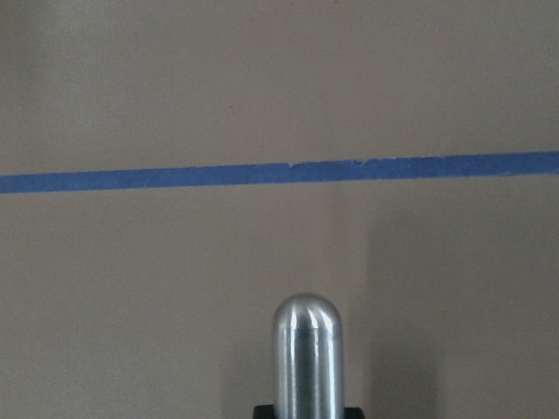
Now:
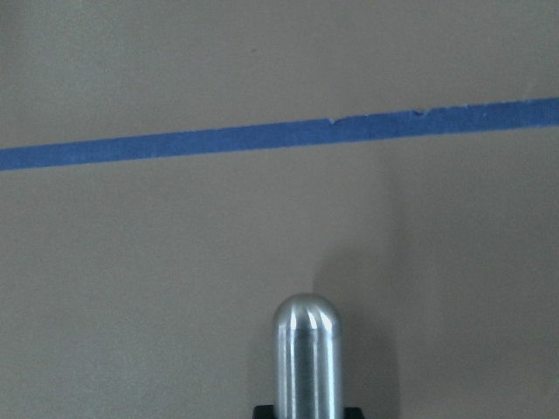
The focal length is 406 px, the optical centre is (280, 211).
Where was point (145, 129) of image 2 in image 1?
[139, 164]
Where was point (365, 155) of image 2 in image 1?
[316, 193]
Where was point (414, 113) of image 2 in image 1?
[355, 162]
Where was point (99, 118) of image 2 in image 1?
[101, 153]
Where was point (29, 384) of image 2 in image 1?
[23, 380]
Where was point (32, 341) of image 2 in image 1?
[30, 342]
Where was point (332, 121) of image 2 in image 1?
[290, 165]
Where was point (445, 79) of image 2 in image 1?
[379, 137]
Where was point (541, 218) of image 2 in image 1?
[452, 249]
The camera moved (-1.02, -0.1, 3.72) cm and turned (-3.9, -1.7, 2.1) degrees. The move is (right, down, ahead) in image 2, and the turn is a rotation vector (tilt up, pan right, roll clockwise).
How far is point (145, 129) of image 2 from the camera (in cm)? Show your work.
In image 1: (139, 164)
Lens distortion: small
Corrected for the turn = (139, 164) rotated by (3.9, 1.7, -2.1) degrees = (149, 141)
Parallax in y = 141 − 129 = 12 px
Pixels from centre = 141 − 211 = -70 px
Depth = (focal length × move down − pixels from centre × move ahead) ÷ parallax = (406 × (-0.1) − (-70) × 3.72) ÷ 12 = (-40.6 − (-260.4)) ÷ 12 = 219.8 ÷ 12 = 18.3 cm
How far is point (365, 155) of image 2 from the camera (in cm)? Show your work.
In image 1: (316, 193)
Lens distortion: small
Corrected for the turn = (316, 193) rotated by (3.9, 1.7, -2.1) degrees = (327, 164)
Parallax in x = 327 − 365 = -38 px
Pixels from centre = 327 − 280 = 47 px
Depth = (focal length × move right − pixels from centre × move ahead) ÷ parallax = (406 × (-1.02) − 47 × 3.72) ÷ (-38) = (-414.12 − 174.84) ÷ (-38) = -588.96 ÷ (-38) = 15.5 cm
